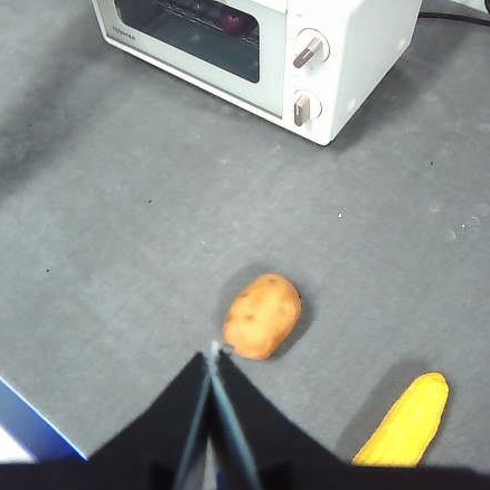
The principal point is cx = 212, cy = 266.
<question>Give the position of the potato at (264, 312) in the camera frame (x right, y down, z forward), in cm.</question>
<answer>[4.9, 4.3, 47.0]</answer>
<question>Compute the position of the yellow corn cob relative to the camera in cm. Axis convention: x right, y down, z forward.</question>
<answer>[15.4, 14.5, 41.9]</answer>
